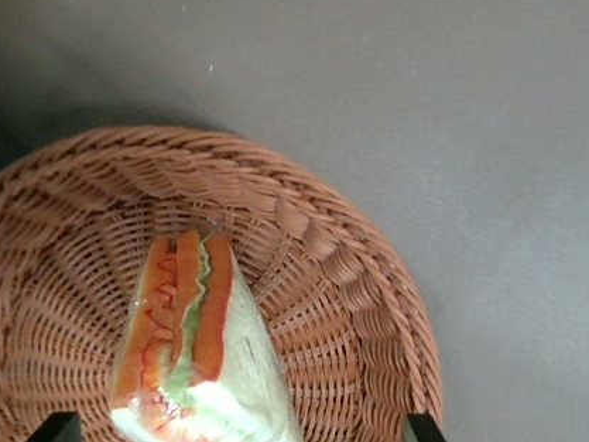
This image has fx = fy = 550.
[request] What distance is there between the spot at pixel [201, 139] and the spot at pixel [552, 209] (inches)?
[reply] 8.0
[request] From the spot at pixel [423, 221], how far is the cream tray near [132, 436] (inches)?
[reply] No cream tray visible.
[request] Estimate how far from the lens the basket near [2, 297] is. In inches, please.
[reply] 12.4
